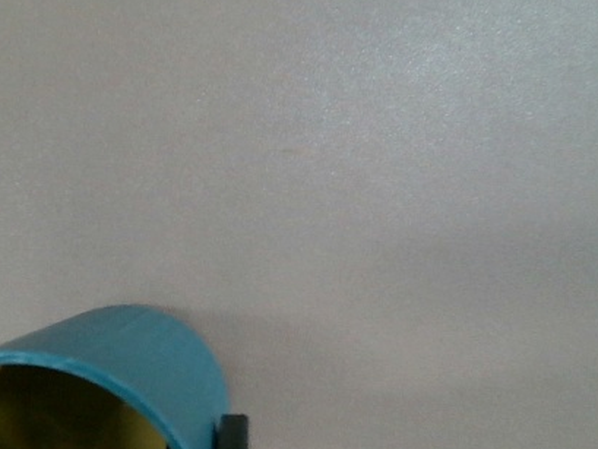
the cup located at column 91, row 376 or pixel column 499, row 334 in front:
The cup located at column 91, row 376
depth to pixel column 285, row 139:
21.2 centimetres
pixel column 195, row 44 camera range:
20.9 centimetres
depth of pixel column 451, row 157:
21.8 centimetres
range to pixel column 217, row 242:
20.9 centimetres
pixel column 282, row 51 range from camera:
21.2 centimetres
